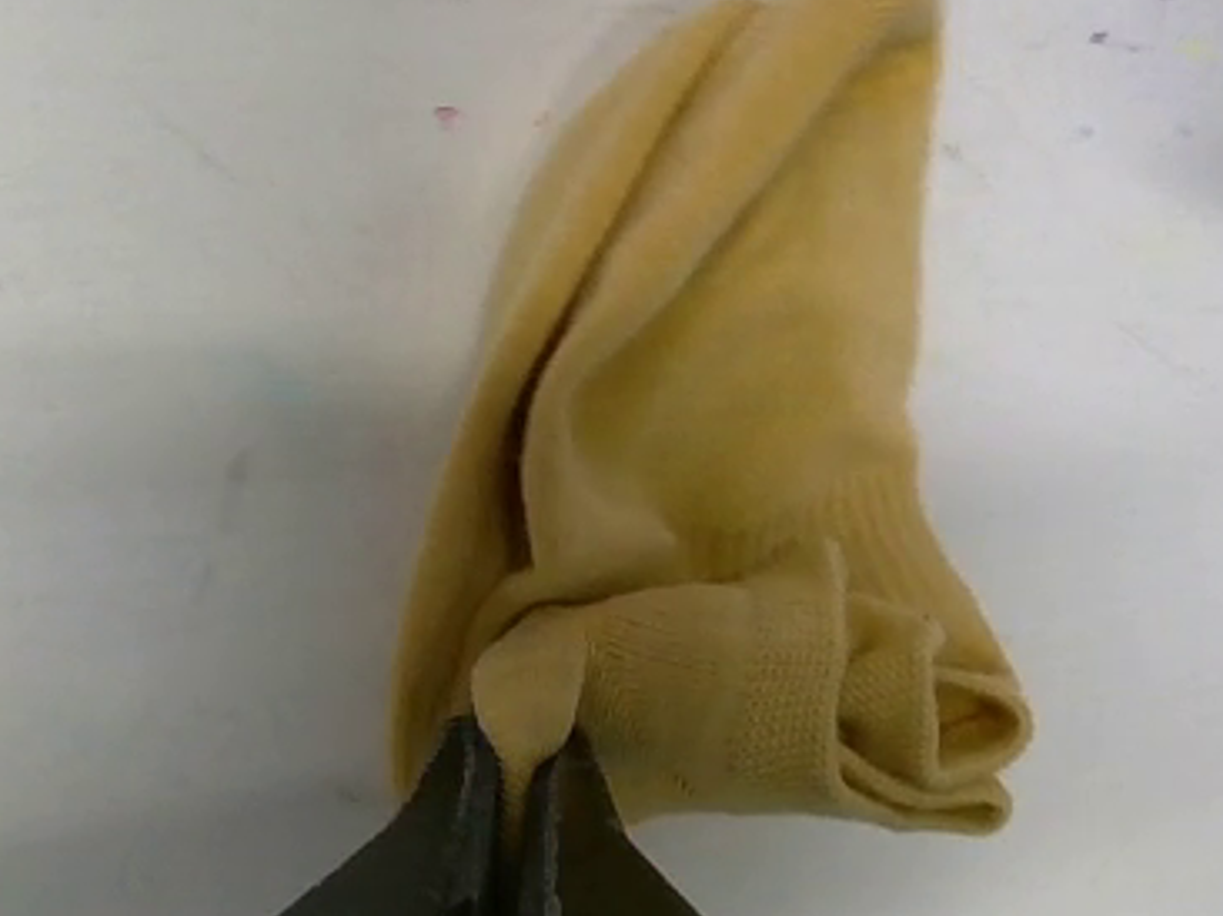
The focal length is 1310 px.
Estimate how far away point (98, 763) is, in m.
0.15
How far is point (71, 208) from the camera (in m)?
0.14
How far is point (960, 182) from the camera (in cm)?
18.3
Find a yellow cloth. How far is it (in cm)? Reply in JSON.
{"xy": [686, 563], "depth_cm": 15.7}
